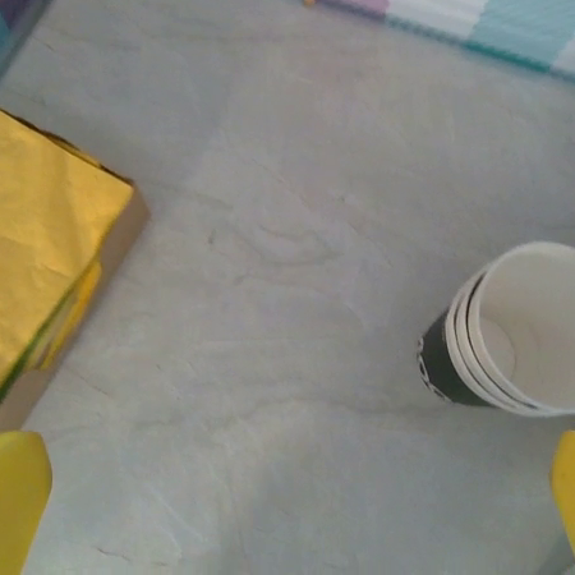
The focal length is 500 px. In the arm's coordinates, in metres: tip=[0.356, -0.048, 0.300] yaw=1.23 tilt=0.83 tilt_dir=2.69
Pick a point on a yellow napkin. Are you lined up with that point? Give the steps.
Yellow napkin: at (4, 216)
Going straight down, the gripper lands at: (250, 464)
Error right in the picture ~ -0.172 m
Error up in the picture ~ 0.155 m
Picture right, in the arm's axes = (cos(yaw), sin(yaw)) = (cos(1.23), sin(1.23)) = (0.334, 0.942)
Picture up, in the arm's axes = (-sin(yaw), cos(yaw)) = (-0.942, 0.334)
Move = error right * picture right + error up * picture up = -0.172 * (0.334, 0.942) + 0.155 * (-0.942, 0.334) = (-0.203, -0.110) m
Goal = tip + move = (0.356, -0.048) + (-0.203, -0.110) = (0.153, -0.158) m
Length of the move = sqrt((-0.203)**2 + (-0.110)**2) = 0.231 m
Lined up (within 0.02 m)? 0.231 >= 0.02, so no
